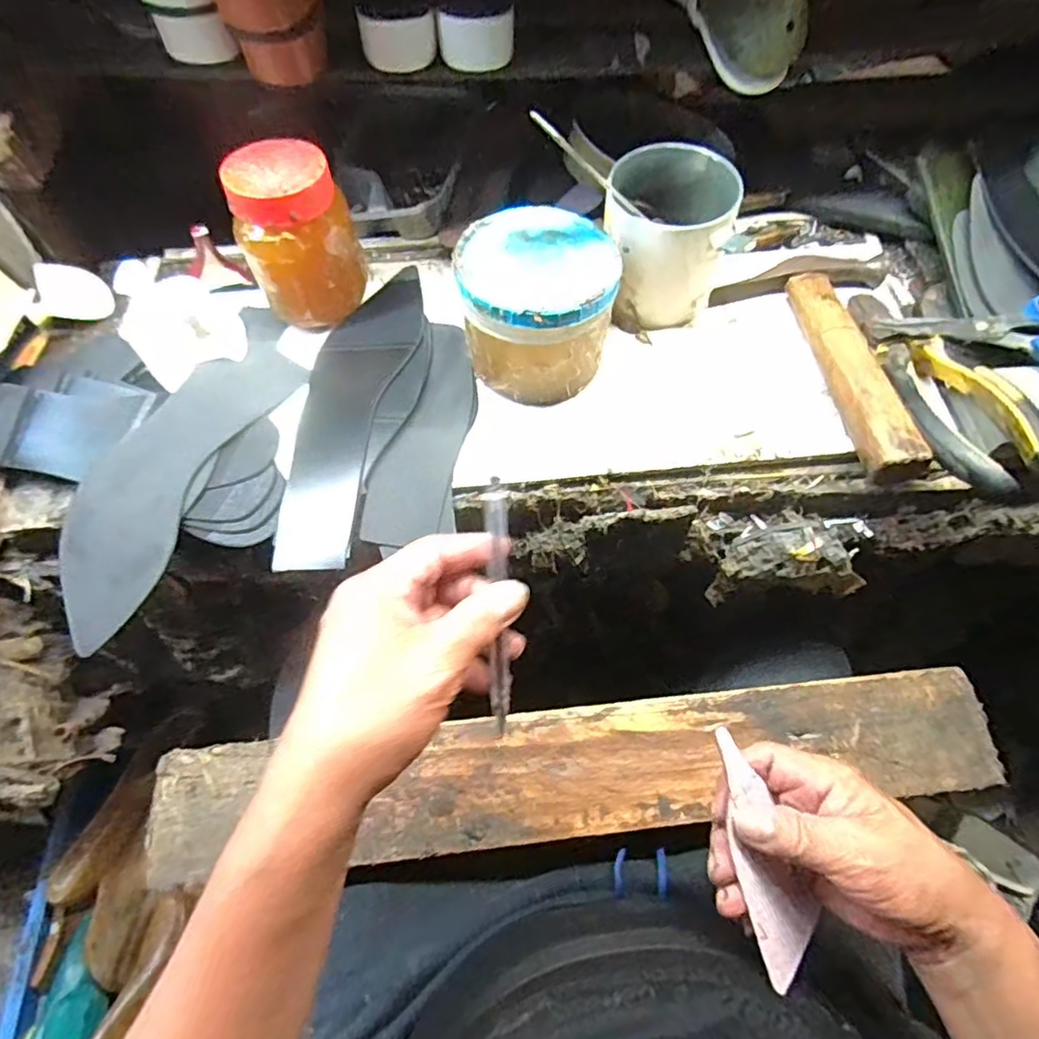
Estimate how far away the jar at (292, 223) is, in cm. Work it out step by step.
Edges: (264, 140), (326, 330)
True size across the view: about 14.5 cm
Size in the image = sqrt((326 - 264)^2 + (330 - 140)^2) = 200 px
Focal length: about 610 px
Distance = focal length * true size / size in the image = 610 * 14.5 / 200 = 44.2 cm
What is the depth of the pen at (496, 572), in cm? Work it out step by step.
Edges: (493, 479), (504, 732)
True size across the view: about 13.6 cm
Size in the image = sqrt((504 - 493)^2 + (732 - 479)^2) = 253 px
Distance = focal length * true size / size in the image = 610 * 13.6 / 253 = 32.8 cm
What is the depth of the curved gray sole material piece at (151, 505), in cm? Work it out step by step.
Edges: (282, 353), (70, 639)
True size across the view: about 25.2 cm
Size in the image = sqrt((282 - 70)^2 + (639 - 353)^2) = 356 px
Distance = focal length * true size / size in the image = 610 * 25.2 / 356 = 43.2 cm
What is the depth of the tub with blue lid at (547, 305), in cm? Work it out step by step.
Edges: (537, 206), (537, 406)
True size across the view: about 13.9 cm
Size in the image = 406 - 206 = 200 px
Distance = focal length * true size / size in the image = 610 * 13.9 / 200 = 42.4 cm
